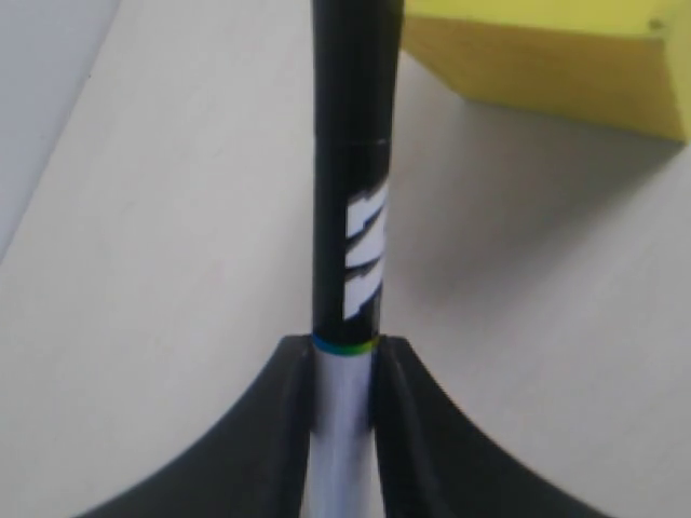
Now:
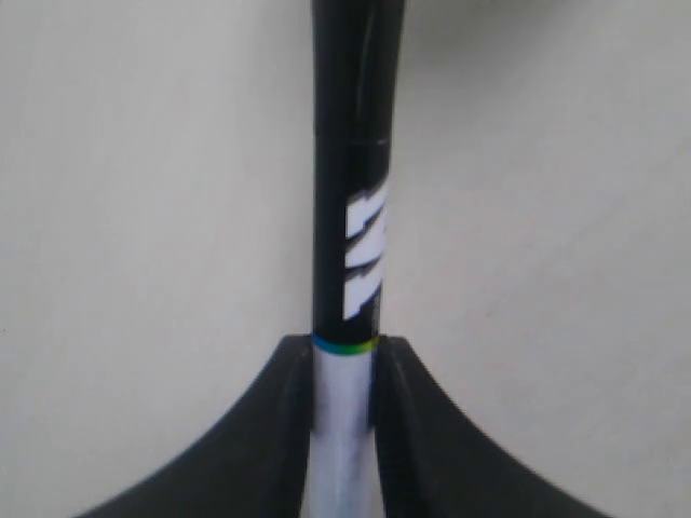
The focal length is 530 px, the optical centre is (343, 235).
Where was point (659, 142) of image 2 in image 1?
[634, 409]
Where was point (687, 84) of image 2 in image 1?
[654, 365]
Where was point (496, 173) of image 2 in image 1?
[498, 409]
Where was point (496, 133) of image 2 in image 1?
[498, 374]
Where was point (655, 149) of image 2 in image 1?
[632, 414]
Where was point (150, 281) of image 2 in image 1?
[153, 456]
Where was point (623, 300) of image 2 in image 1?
out of view
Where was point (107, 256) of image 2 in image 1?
[111, 424]
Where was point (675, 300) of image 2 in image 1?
out of view
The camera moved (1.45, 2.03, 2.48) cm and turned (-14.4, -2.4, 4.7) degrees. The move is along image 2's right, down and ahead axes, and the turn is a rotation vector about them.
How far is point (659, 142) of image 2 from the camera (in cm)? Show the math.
In image 1: (634, 409)
Lens distortion: small
Corrected for the turn = (634, 409) rotated by (14.4, 2.4, -4.7) degrees = (658, 248)
Parallax in y = 248 - 142 = 106 px
Pixels from centre = 248 - 235 = 13 px
Depth = (focal length · move down - pixels from centre · move ahead) / parallax = (530 · 2.03 - 13 · 2.48) / 106 = (1075.9 - 32.24) / 106 = 1043.66 / 106 = 9.8 cm
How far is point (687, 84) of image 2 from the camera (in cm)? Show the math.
In image 1: (654, 365)
Lens distortion: small
Corrected for the turn = (654, 365) rotated by (14.4, 2.4, -4.7) degrees = (681, 204)
Parallax in y = 204 - 84 = 120 px
Pixels from centre = 204 - 235 = -31 px
Depth = (focal length · move down - pixels from centre · move ahead) / parallax = (530 · 2.03 - (-31) · 2.48) / 120 = (1075.9 - (-76.88)) / 120 = 1152.78 / 120 = 9.6 cm
